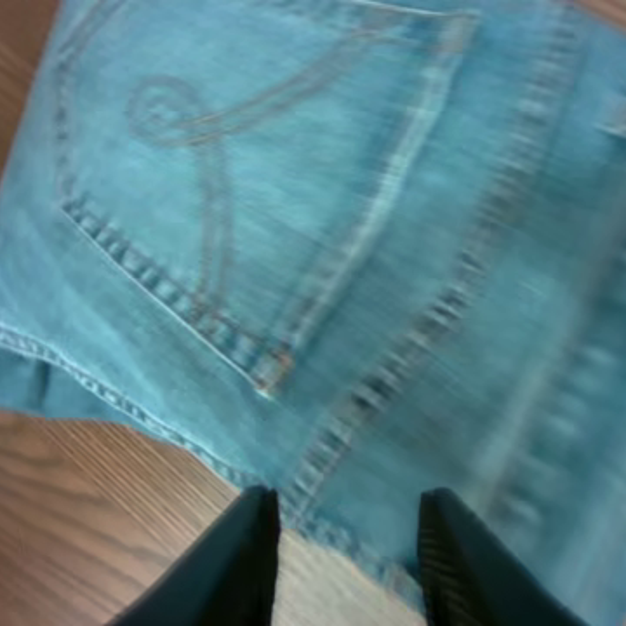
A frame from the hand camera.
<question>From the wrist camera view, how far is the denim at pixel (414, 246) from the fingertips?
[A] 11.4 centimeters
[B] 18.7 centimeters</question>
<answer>A</answer>
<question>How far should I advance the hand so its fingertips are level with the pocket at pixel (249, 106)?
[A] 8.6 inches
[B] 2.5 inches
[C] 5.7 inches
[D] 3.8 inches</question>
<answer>C</answer>
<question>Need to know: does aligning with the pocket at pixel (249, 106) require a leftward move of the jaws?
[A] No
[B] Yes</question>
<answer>B</answer>
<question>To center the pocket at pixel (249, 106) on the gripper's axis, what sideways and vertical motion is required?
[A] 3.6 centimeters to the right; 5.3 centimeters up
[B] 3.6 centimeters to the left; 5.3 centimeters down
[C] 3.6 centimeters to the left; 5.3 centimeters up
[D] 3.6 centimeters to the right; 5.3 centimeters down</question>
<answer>C</answer>
